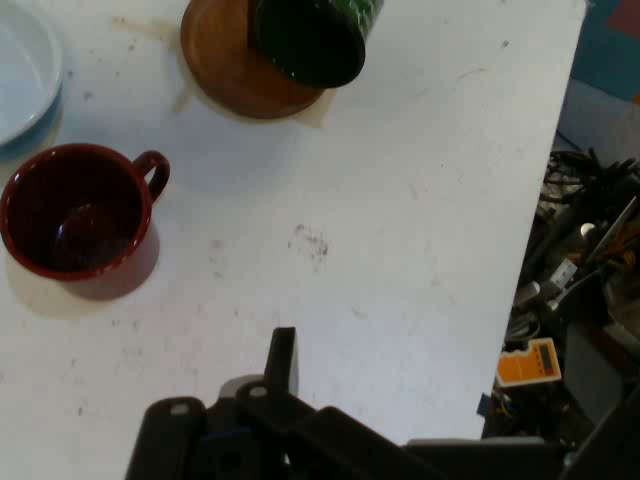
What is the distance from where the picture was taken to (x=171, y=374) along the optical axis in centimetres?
47.4

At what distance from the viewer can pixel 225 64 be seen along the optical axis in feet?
1.801

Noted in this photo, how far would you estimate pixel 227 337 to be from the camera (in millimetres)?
488

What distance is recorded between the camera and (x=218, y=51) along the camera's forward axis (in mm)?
552

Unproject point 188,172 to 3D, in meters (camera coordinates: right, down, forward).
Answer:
(-0.116, -0.059, 0.531)

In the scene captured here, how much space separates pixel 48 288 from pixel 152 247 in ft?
0.307

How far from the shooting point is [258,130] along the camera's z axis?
1.808 feet

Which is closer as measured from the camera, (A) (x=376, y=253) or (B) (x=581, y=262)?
(A) (x=376, y=253)

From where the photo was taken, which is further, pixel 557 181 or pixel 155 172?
pixel 557 181

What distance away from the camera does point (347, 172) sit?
54.7 cm

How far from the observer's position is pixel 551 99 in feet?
1.943

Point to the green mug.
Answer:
(311, 35)

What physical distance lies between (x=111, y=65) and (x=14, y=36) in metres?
0.082

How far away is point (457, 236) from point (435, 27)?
22.0 centimetres

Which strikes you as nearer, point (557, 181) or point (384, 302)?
point (384, 302)

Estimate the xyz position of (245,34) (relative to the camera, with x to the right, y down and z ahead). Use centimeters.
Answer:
(-6.9, -18.9, 56.0)

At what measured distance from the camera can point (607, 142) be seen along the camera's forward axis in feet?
4.309

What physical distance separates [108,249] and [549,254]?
689mm

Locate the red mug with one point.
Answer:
[81,209]
